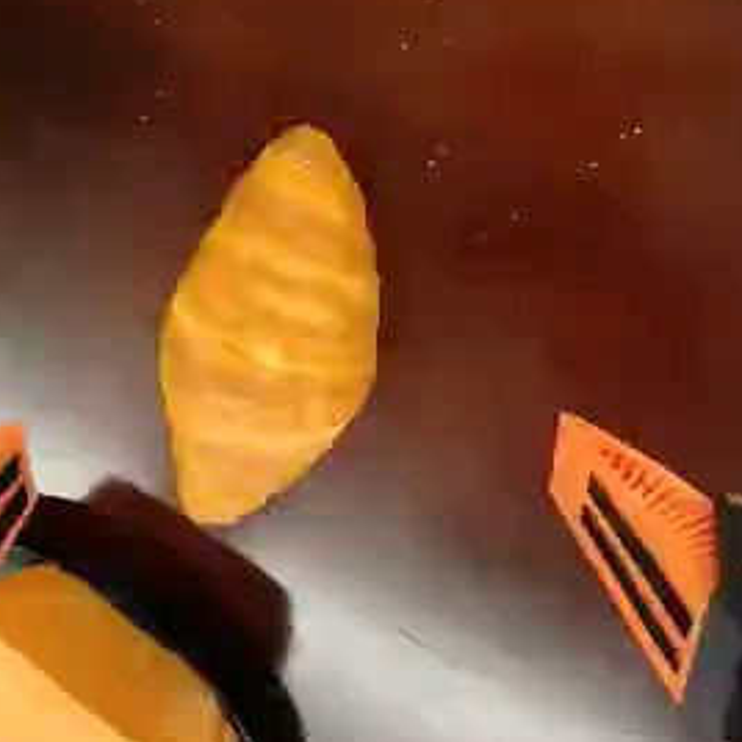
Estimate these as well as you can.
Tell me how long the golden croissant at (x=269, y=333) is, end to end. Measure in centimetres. Around 11.6 centimetres, longest side.
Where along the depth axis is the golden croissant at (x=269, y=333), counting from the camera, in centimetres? Maybe 19.3 centimetres.
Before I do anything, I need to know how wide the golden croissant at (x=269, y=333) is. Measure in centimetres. About 6.6 centimetres.
